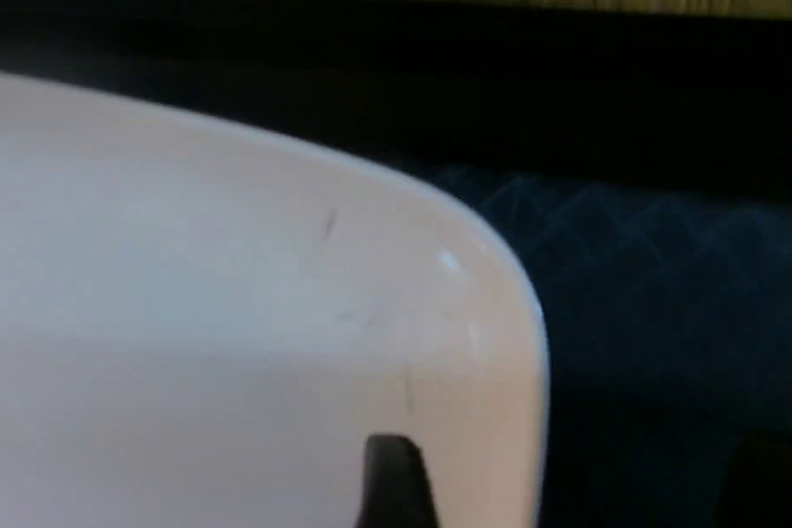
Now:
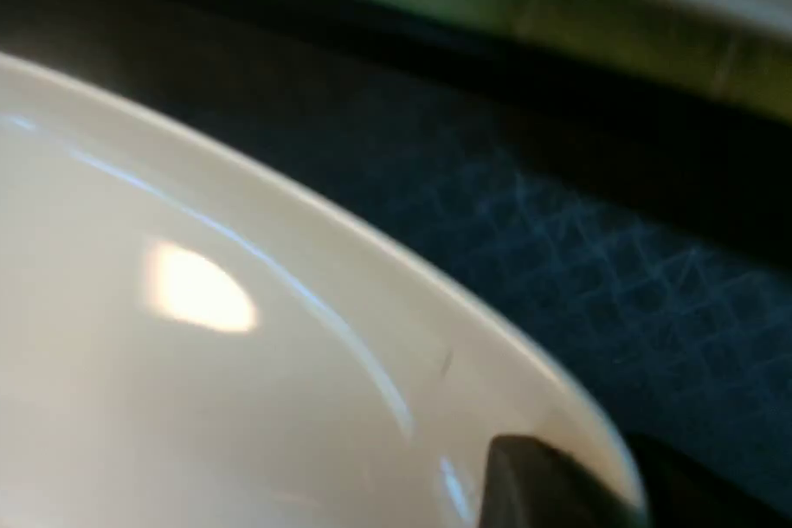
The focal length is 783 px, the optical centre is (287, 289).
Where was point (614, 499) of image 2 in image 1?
on the gripper
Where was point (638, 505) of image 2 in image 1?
on the gripper
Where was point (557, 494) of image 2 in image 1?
on the gripper
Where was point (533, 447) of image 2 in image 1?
on the gripper
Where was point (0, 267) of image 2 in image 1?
out of view
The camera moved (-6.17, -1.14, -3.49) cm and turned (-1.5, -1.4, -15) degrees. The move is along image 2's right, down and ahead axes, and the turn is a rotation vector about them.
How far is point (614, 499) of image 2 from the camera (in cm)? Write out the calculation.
Match in image 1: it moves with the camera, so can't triangulate
Depth ≈ 9.8 cm
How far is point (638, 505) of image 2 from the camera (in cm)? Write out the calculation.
Match in image 1: it moves with the camera, so can't triangulate
Depth ≈ 9.3 cm
